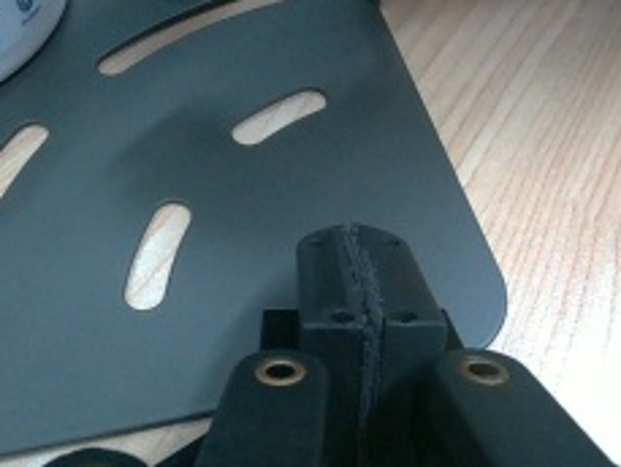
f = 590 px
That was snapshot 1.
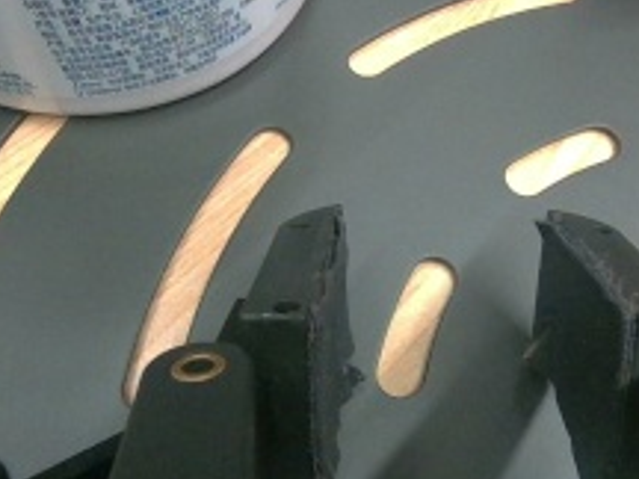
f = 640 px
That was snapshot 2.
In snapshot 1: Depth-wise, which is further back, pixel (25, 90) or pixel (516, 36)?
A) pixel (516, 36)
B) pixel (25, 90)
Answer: A
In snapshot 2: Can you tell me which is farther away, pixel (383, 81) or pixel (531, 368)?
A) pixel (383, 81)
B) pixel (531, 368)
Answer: A
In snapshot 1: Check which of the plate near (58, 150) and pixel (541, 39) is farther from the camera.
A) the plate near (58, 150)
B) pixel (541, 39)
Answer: B
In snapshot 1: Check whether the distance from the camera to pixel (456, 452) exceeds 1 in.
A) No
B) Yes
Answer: B
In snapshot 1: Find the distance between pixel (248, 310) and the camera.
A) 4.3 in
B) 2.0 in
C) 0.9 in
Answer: A
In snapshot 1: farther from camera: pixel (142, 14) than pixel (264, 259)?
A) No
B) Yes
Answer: B
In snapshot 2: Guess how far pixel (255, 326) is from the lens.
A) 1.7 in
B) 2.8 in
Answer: B
